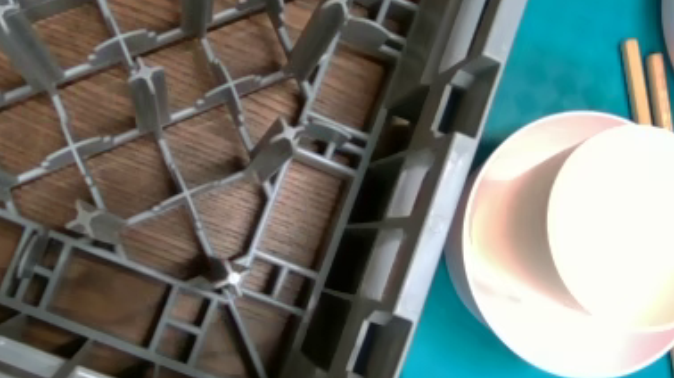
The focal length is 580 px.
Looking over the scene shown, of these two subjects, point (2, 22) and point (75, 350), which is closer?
point (2, 22)

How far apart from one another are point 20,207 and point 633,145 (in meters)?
0.259

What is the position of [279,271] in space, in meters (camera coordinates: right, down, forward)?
(-0.028, 0.040, 0.277)

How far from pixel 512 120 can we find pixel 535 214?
0.101 meters

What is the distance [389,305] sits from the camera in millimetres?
195

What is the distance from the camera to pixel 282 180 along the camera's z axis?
0.285 metres

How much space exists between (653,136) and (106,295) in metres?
0.237

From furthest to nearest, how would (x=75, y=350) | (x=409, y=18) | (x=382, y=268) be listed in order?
(x=409, y=18), (x=75, y=350), (x=382, y=268)

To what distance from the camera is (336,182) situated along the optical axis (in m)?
0.293

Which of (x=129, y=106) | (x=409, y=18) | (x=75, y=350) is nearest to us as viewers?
(x=75, y=350)

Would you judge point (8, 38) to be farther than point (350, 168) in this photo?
No

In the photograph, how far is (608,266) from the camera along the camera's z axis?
0.231 m

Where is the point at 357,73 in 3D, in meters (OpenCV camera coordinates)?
(0.009, -0.058, 0.304)

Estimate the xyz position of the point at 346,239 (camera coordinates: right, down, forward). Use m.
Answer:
(0.004, 0.024, 0.277)

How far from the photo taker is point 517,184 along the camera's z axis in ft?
0.848

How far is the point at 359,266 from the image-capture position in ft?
0.815

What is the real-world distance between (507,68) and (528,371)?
15.9cm

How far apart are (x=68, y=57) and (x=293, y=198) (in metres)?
0.129

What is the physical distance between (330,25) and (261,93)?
80 millimetres

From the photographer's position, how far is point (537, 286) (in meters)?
0.246

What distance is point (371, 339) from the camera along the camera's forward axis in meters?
0.205

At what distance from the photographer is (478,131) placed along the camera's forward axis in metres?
0.206

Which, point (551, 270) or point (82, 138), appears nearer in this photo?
point (551, 270)
